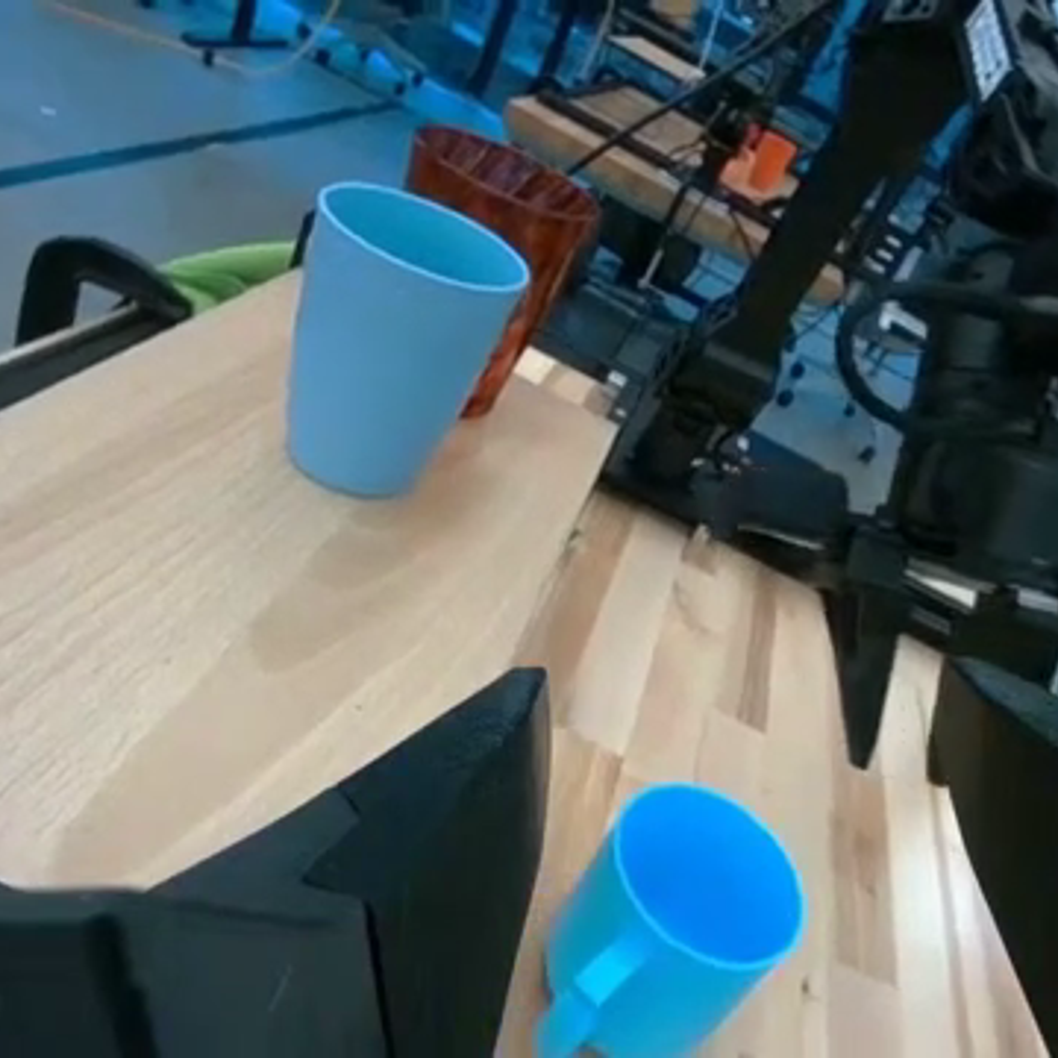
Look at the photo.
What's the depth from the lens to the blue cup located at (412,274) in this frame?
Approximately 32.2 cm.
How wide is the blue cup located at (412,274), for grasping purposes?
Approximately 6.7 cm.
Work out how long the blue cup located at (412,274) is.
Approximately 11.8 cm.
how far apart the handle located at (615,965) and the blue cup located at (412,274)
Approximately 25.9 cm.
